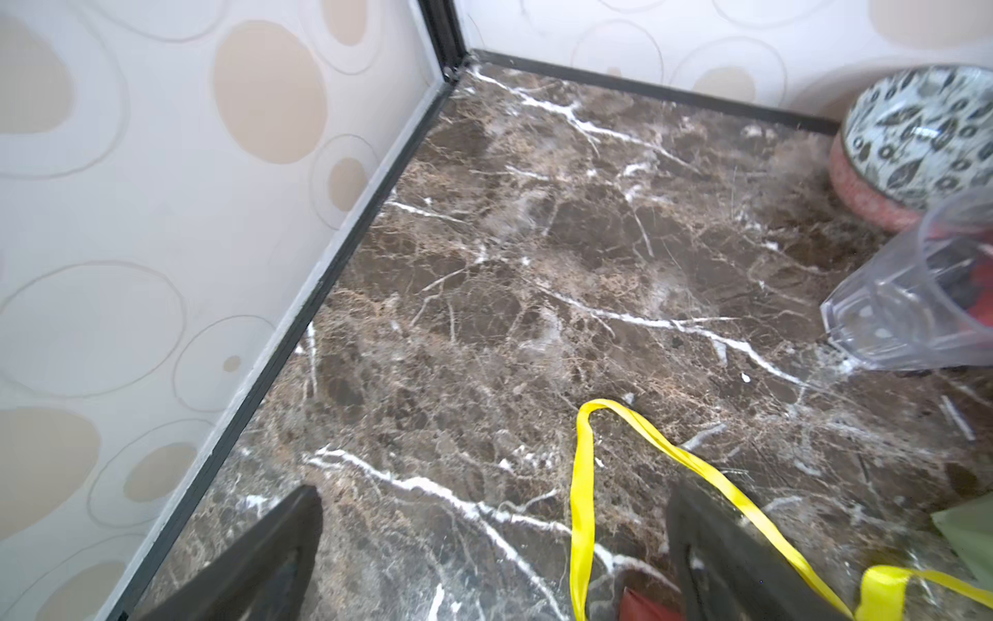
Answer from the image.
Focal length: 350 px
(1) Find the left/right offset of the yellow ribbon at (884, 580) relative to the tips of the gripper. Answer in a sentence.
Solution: Laterally, the yellow ribbon at (884, 580) lies away from the gripper tips by 0.230 m right.
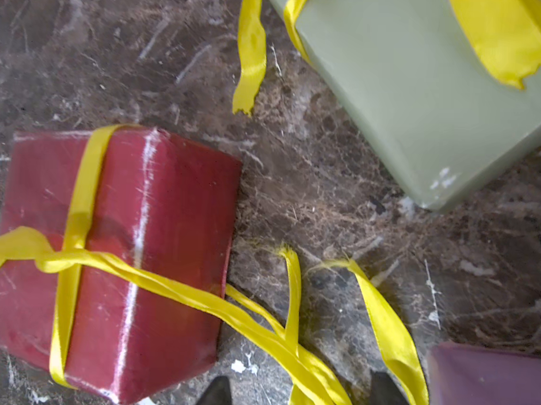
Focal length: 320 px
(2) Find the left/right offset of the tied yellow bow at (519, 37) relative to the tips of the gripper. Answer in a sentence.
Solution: Laterally, the tied yellow bow at (519, 37) lies away from the gripper tips by 0.073 m right.
